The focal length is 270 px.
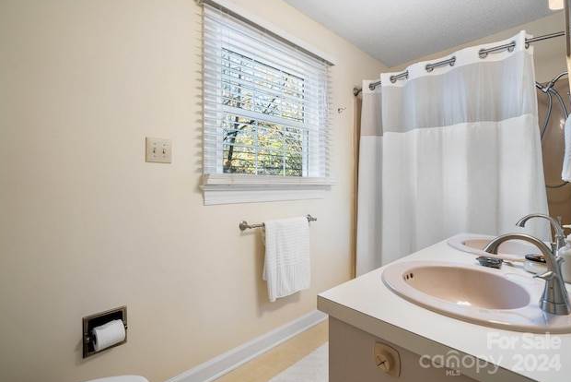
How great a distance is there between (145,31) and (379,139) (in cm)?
184

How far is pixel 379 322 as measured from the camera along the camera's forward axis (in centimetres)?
62

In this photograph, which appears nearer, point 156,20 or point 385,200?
point 156,20

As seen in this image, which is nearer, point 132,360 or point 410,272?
point 410,272

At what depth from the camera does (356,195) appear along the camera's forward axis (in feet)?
7.90

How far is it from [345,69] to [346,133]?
21.3 inches

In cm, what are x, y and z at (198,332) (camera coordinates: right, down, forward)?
(-46, 75, 141)

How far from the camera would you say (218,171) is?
1472 millimetres

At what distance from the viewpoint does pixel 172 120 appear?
1.31 metres

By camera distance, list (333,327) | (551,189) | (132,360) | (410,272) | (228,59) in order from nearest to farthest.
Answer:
(333,327), (410,272), (132,360), (228,59), (551,189)

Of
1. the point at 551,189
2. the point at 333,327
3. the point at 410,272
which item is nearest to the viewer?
the point at 333,327

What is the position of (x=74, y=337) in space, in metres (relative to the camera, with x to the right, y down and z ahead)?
(-0.84, 0.58, 1.07)

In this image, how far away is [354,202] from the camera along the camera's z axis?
2.40m

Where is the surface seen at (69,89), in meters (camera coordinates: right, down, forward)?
(-0.85, -0.40, 1.05)

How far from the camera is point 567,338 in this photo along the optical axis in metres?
0.53

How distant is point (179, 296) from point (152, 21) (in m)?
1.33

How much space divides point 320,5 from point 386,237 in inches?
70.4

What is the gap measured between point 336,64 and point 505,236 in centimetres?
179

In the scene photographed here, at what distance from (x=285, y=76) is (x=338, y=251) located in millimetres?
1432

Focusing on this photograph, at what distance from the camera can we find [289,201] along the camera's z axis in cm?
183

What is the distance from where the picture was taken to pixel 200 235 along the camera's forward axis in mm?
1416

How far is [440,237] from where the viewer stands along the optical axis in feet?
6.47

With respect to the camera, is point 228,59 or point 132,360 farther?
point 228,59
